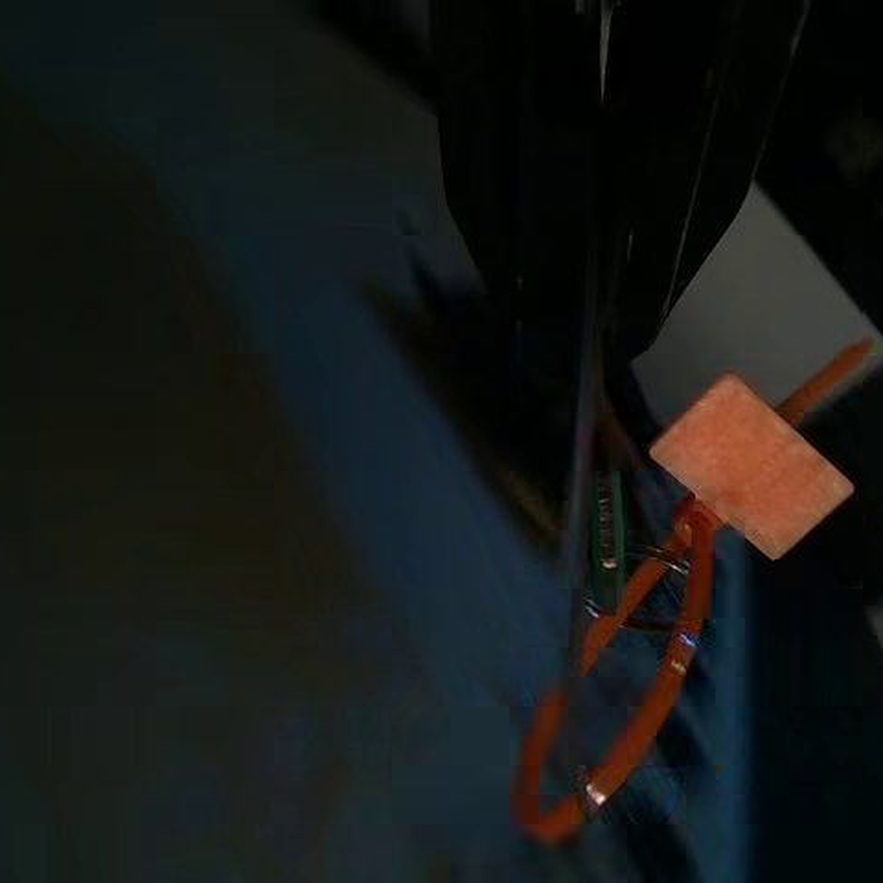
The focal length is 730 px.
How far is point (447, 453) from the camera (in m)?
0.195
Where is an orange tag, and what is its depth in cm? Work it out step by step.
Pixel: (747, 462)
Opposite edges: (686, 408), (814, 527)
Apparent size = √((814 − 686)² + (527 − 408)²) = 175 px
Physical size ≈ 4.5 cm
Depth = focal length × physical size ÷ apparent size = 730 × 4.5 ÷ 175 = 18.8 cm
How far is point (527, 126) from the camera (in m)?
0.068
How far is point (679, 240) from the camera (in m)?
0.077
